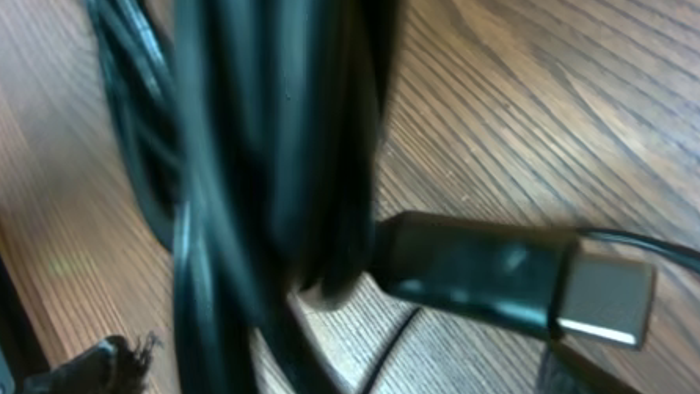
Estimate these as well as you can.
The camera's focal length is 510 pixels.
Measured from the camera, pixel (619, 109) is 8 in away.
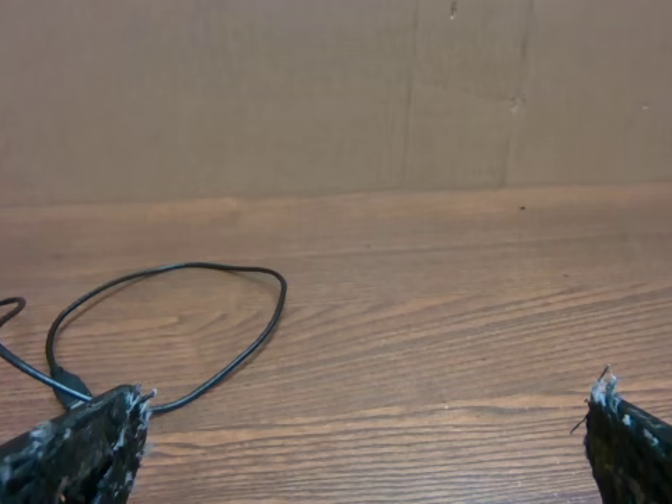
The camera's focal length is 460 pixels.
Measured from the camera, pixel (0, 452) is 3 in away.
